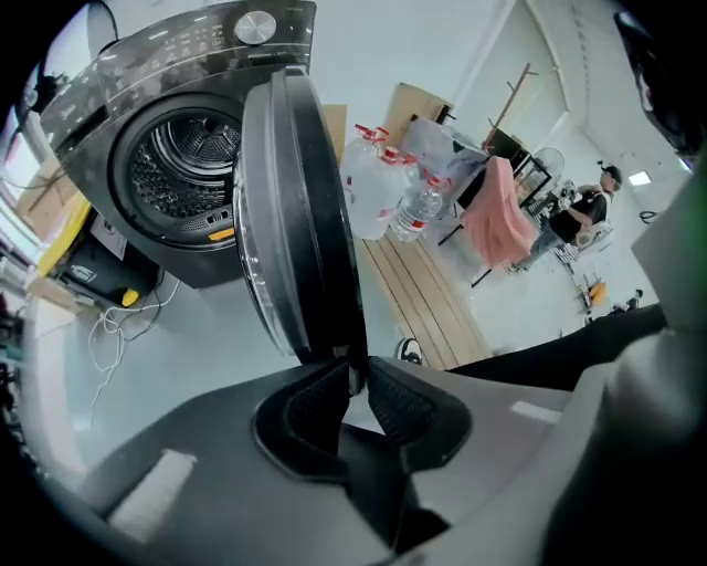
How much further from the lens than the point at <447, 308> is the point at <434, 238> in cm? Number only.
27.8

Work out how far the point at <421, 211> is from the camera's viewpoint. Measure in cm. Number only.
97.7

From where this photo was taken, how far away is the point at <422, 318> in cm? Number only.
85.0

